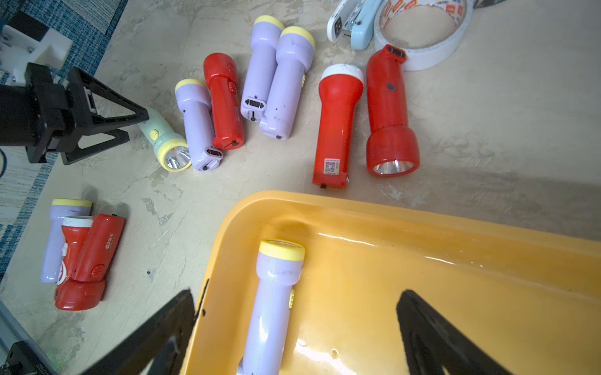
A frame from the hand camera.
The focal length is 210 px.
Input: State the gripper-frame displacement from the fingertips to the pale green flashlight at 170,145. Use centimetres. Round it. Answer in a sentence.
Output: Head 17 cm left, 1 cm up and 21 cm forward.
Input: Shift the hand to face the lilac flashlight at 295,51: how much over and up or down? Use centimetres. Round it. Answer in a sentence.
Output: Adjust 0 cm left and 11 cm up.
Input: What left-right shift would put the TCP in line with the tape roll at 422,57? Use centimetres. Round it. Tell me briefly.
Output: For the tape roll at 422,57: 13 cm right.
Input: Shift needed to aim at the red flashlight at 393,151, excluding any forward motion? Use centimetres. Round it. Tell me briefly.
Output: 8 cm right and 3 cm up, then it's aligned.
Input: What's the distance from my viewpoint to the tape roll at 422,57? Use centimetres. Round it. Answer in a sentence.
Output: It's roughly 22 cm from the lens.
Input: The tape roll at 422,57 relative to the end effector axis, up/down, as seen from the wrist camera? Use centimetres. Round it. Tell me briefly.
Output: 10 cm up relative to the gripper axis.
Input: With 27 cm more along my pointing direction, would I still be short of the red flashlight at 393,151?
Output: No
